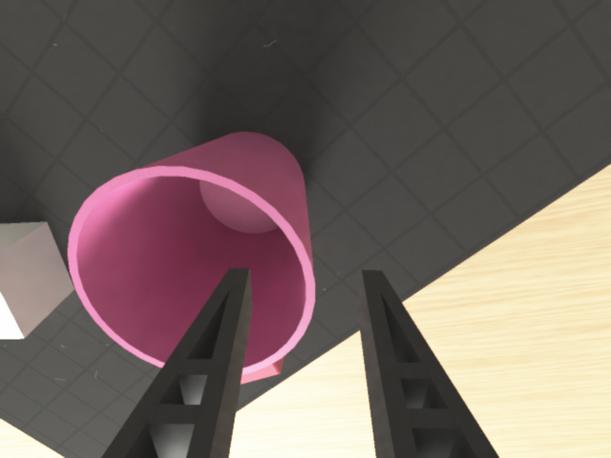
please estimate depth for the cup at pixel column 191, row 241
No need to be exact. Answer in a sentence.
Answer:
The distance from the camera to the cup at pixel column 191, row 241 is 21 cm.
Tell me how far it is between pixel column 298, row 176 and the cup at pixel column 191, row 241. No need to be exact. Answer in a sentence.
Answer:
The actual distance between pixel column 298, row 176 and the cup at pixel column 191, row 241 is close to 6 cm.
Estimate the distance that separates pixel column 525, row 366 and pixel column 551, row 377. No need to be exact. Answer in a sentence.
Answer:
The actual distance between pixel column 525, row 366 and pixel column 551, row 377 is close to 2 cm.
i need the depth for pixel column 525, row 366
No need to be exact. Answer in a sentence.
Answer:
The z-distance from the camera to pixel column 525, row 366 is 26 cm.
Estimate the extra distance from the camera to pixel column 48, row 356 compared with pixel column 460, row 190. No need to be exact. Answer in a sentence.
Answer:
The additional distance from the camera to pixel column 48, row 356, beyond pixel column 460, row 190, is 9 cm.
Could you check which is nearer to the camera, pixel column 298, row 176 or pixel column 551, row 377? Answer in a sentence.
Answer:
Comparing pixel column 298, row 176 with pixel column 551, row 377, the nearer to the camera is pixel column 298, row 176.
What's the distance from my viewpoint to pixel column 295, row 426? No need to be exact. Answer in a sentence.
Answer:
Pixel column 295, row 426 is at a depth of 31 cm.
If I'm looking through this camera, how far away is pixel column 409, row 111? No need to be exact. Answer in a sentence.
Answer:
Pixel column 409, row 111 lies at roughly 20 cm from the camera.
